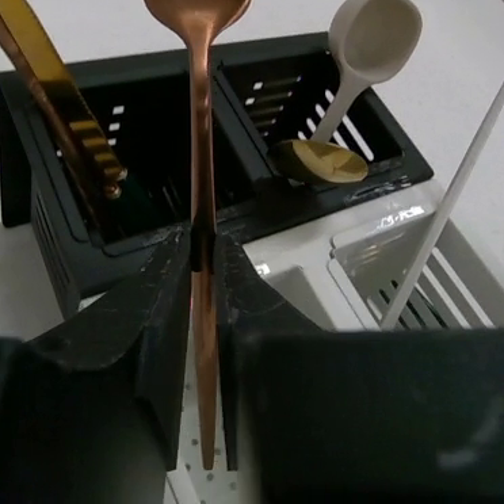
| hand lateral shift for the knife at (22, 30) | left by 7 cm |
| tool tip to the gold spoon at (323, 161) along axis | 6 cm |
| left/right shift for the cream spoon at (374, 37) | right by 9 cm |
| the white chopstick at (458, 180) lateral displacement from the fingertips | right by 12 cm |
| distance from camera to the white chopstick at (458, 180) | 25 cm |
| the knife at (22, 30) along-axis offset from the gripper tips | 9 cm |
